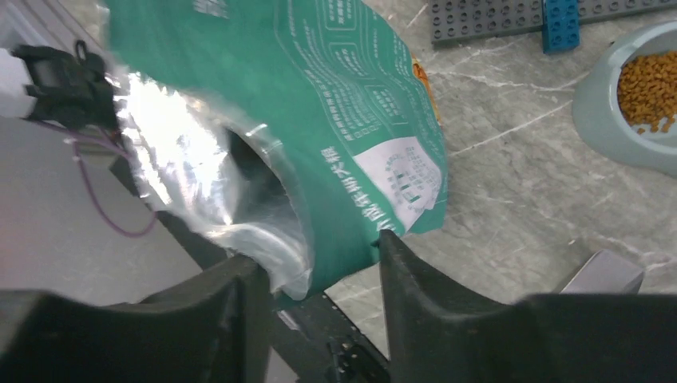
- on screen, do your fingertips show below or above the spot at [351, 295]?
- Above.
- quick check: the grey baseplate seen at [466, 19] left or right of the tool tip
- Right.
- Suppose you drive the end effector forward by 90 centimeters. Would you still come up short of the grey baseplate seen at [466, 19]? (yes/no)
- No.
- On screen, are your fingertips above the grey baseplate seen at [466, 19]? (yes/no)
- No.
